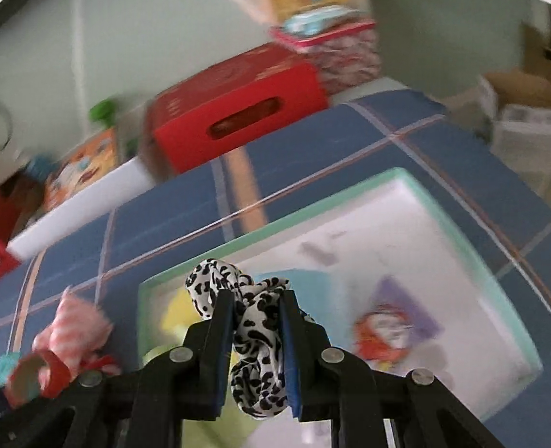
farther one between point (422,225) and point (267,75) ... point (267,75)
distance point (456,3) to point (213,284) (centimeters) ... 122.5
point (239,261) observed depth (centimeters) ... 30.2
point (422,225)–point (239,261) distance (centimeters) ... 18.7
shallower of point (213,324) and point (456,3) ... point (213,324)
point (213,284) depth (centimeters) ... 13.5
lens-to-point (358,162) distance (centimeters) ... 34.9
